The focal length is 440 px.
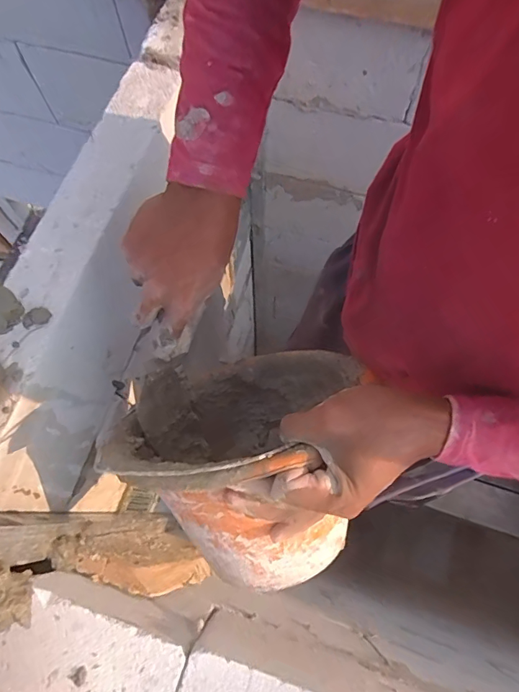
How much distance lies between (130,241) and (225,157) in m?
0.10

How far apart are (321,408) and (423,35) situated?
64.1 cm

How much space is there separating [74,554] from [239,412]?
0.23 meters

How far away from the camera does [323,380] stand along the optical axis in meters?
0.48

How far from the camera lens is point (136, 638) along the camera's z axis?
344 mm

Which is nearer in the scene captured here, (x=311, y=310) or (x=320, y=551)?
(x=320, y=551)

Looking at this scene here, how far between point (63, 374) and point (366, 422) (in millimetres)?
328

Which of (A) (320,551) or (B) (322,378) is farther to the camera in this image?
(B) (322,378)

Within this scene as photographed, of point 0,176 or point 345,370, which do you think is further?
point 0,176

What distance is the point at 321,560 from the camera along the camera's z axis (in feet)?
1.31

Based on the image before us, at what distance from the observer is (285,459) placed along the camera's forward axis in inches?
12.04

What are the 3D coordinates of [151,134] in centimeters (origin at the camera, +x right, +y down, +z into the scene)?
(-13.0, -25.3, 52.3)

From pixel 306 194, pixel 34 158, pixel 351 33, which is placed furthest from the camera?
pixel 34 158

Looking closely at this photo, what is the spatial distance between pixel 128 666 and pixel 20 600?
0.10m

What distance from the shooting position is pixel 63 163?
4.217ft

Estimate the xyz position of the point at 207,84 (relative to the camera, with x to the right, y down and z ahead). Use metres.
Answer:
(-0.038, -0.190, 0.318)

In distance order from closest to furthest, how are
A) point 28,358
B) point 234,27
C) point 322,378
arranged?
point 234,27, point 28,358, point 322,378

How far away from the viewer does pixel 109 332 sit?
1.802 feet

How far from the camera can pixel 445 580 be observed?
5.956 feet

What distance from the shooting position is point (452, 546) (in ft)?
6.11

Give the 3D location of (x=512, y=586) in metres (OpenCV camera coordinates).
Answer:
(0.985, 0.934, 1.704)

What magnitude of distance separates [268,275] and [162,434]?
3.885 feet

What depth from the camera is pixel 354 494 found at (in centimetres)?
29.2
